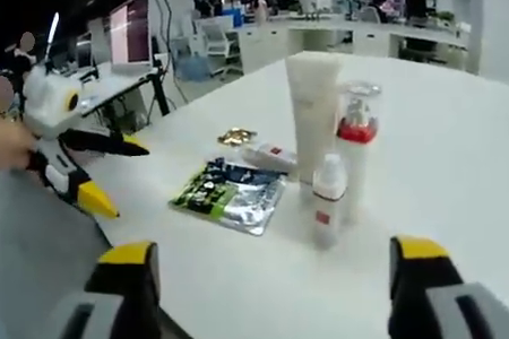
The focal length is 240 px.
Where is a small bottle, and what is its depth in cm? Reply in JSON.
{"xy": [329, 176], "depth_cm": 20.3}
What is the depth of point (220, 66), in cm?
356.4
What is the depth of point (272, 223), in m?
0.288
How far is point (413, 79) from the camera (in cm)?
71.0
